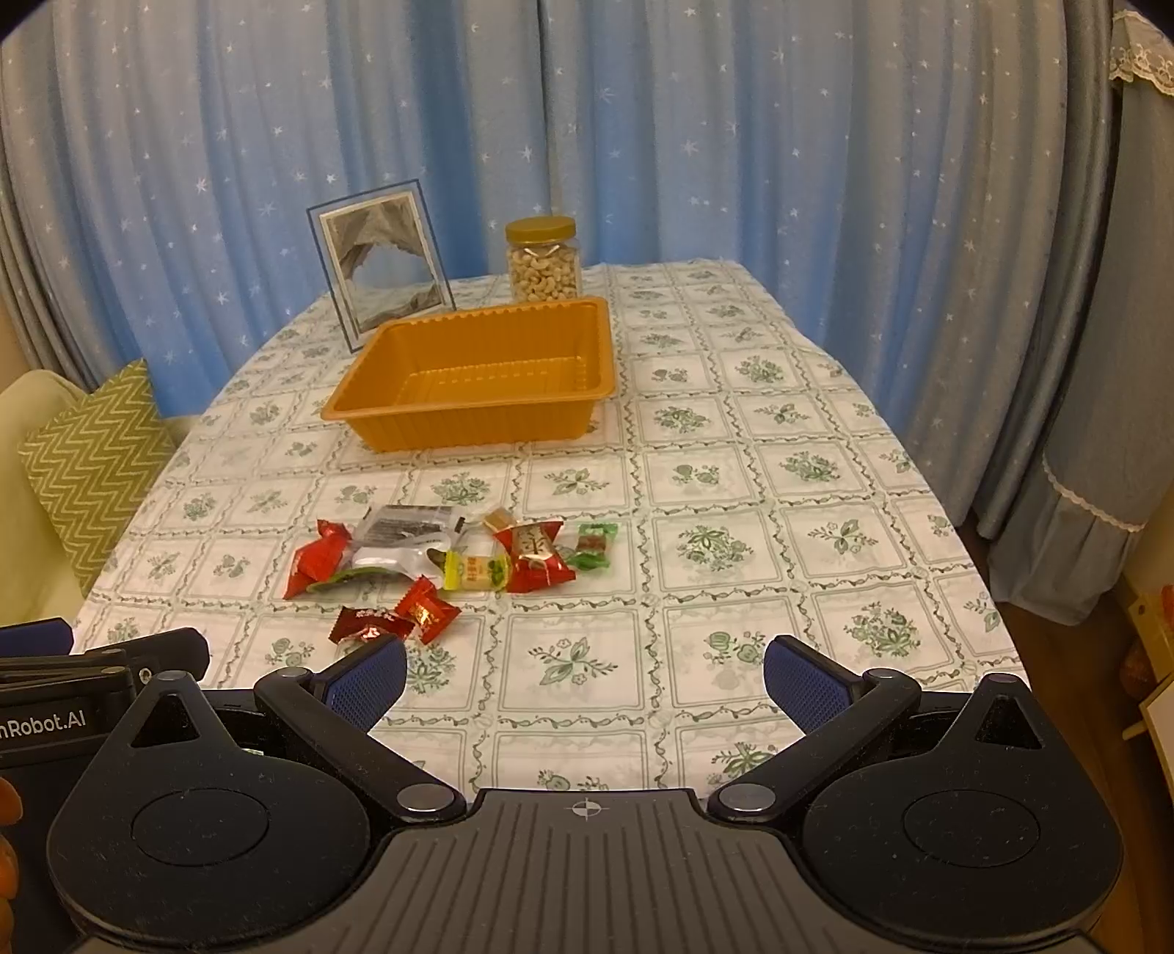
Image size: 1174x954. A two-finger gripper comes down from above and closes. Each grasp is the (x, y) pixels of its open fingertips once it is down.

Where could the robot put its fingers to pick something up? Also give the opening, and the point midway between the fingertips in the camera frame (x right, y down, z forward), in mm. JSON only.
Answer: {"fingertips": [[490, 575], [577, 558]], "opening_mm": 61, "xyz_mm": [-36, 41, 374]}

